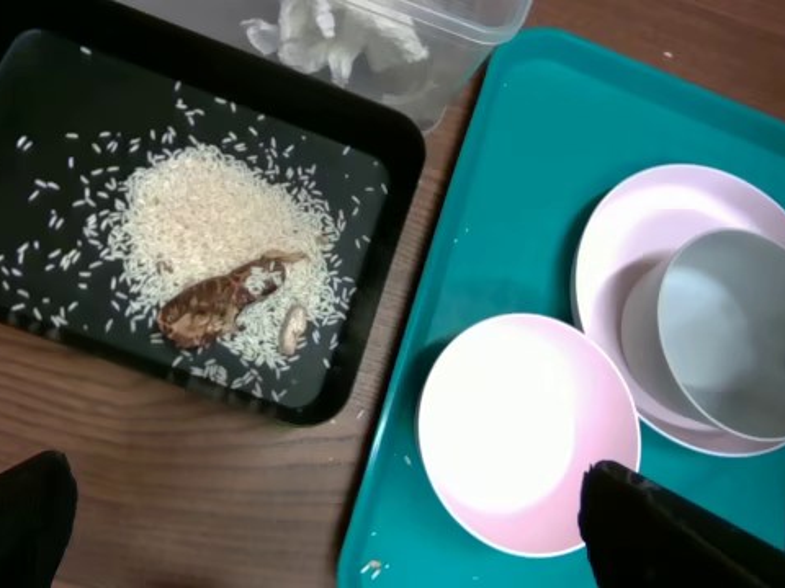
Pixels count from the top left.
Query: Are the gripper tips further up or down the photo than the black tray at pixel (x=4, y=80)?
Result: down
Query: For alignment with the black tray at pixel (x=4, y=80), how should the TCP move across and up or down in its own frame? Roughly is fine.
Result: 0.19 meters to the left; 0.05 meters up
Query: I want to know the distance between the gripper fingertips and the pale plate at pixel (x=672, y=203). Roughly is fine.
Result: about 0.36 meters
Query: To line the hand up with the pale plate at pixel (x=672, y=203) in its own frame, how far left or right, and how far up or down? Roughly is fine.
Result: 0.23 meters to the right; 0.03 meters down
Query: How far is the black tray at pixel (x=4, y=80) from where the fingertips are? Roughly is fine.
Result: about 0.33 meters
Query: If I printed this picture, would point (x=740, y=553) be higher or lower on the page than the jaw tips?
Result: lower
